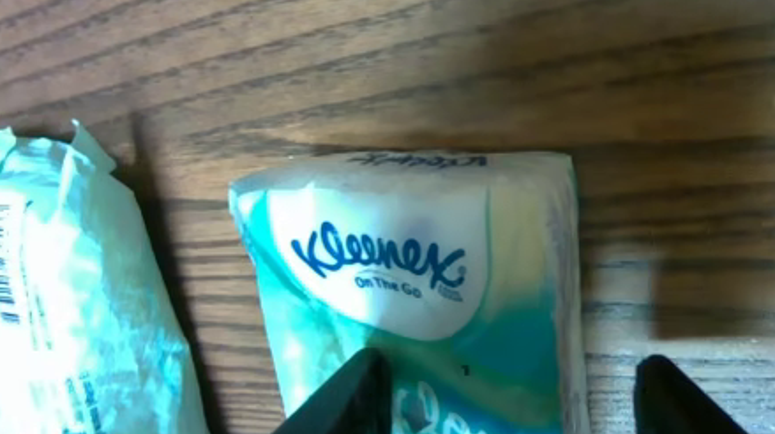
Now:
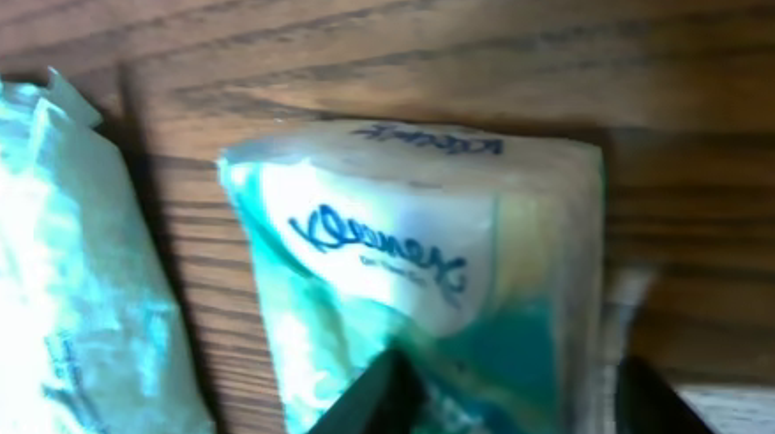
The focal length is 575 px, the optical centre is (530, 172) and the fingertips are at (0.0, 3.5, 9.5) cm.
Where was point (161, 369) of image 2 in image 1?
[175, 409]
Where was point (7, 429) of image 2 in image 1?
out of view
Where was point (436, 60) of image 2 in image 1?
[443, 92]
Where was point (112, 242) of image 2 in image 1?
[131, 283]
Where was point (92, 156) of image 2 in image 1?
[112, 200]
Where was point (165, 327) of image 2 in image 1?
[177, 367]
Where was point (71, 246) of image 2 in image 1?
[94, 288]
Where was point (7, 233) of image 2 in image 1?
[32, 279]
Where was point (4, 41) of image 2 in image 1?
[13, 99]
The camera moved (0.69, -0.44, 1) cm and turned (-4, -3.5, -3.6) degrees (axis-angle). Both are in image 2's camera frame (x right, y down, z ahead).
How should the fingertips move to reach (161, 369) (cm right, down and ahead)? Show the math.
In image 1: (175, 409)
Lens distortion: small
Corrected for the turn = (175, 409) rotated by (4, 3.5, 3.6) degrees = (218, 336)
Disparity in x = 218 - 161 = 57 px
Pixels from centre = 218 - 530 = -312 px
Depth = (focal length * move right - pixels from centre * move ahead) / disparity = (575 * 0.69 - (-312) * 1) / 57 = (396.75 - (-312)) / 57 = 708.75 / 57 = 12.4 cm
Right of the camera ≈ -8.1 cm
Down from the camera ≈ 4.3 cm
Offset = (right, down, depth) - fingertips = (-8.1, 4.3, 12.4) - (0.0, 3.5, 9.5) = (-8.1, 0.8, 2.9) cm
Between the fingers? no
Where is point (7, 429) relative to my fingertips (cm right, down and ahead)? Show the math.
In image 1: out of view, so can't triangulate
Estimated depth ≈ 12.8 cm
Right of the camera ≈ -11.8 cm
Down from the camera ≈ 5.8 cm
Offset = (right, down, depth) - fingertips = (-11.8, 5.8, 12.8) - (0.0, 3.5, 9.5) = (-11.8, 2.3, 3.3) cm
Between the fingers? no
